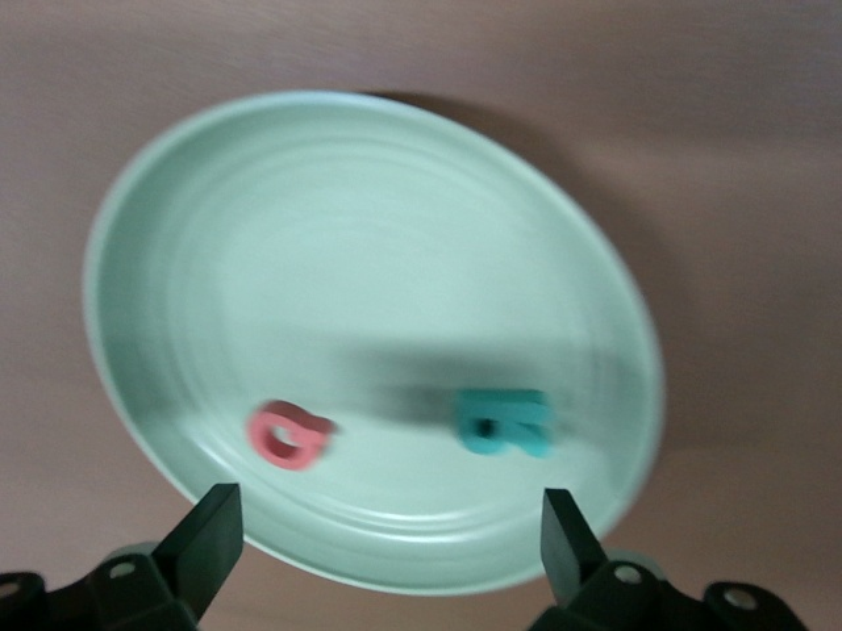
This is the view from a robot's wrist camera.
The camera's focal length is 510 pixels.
Q: If a scanner bar swept this photo starting at its right side, which would it pass over later, the red letter near <290, 435> or the teal letter near <503, 422>?
A) the red letter
B) the teal letter
A: A) the red letter
Q: Which direction, left or right in the image, do you nudge the teal letter near <503, 422> to move it nearer the red letter near <290, 435>?
A) left
B) right
A: A) left
